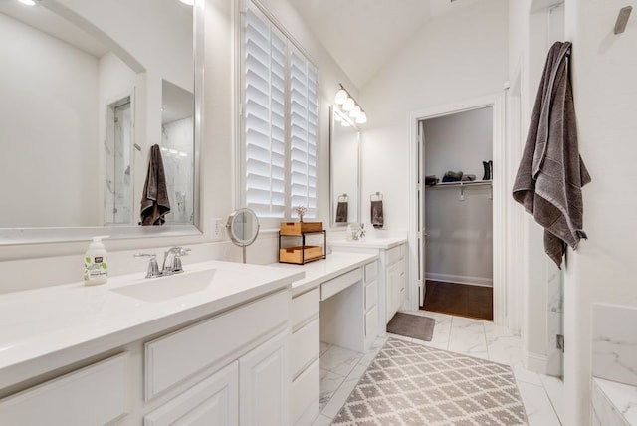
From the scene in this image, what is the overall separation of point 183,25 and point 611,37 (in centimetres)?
184

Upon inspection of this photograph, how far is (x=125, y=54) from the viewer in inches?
42.3

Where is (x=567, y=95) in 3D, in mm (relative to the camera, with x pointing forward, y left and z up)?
(1115, -1055, 499)

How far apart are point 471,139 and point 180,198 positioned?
4.37 meters

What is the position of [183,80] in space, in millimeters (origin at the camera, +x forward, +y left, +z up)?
(1305, 668, 658)

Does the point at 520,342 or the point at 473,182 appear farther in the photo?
the point at 473,182

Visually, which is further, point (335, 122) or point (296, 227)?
point (335, 122)

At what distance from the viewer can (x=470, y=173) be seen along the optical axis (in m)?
4.18

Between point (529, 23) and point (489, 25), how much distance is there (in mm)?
1191

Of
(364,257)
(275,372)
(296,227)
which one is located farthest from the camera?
(364,257)

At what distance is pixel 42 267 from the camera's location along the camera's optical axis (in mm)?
844

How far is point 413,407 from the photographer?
1523 millimetres

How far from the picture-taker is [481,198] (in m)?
4.13

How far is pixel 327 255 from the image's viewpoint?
2309 millimetres

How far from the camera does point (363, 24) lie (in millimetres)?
2629

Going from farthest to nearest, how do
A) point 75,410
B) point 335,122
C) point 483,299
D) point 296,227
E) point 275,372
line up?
1. point 483,299
2. point 335,122
3. point 296,227
4. point 275,372
5. point 75,410

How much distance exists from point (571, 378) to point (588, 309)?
322 millimetres

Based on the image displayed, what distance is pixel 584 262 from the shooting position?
104 cm

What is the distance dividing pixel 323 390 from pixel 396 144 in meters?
2.62

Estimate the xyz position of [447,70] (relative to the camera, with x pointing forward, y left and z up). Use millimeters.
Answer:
(2939, -1438, 1593)

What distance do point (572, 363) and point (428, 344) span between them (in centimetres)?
127

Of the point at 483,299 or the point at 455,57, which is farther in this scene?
the point at 483,299

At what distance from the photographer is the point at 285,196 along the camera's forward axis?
198 cm
